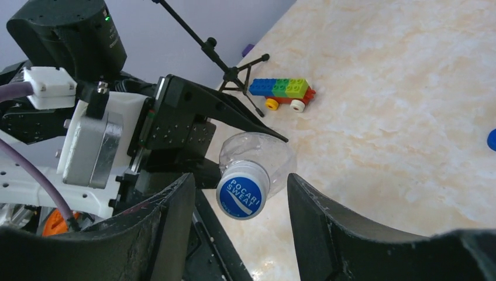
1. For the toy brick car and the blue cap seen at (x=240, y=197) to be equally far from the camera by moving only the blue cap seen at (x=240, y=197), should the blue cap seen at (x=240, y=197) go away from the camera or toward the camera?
Away from the camera
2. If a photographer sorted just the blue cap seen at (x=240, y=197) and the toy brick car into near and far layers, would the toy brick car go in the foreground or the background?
The background
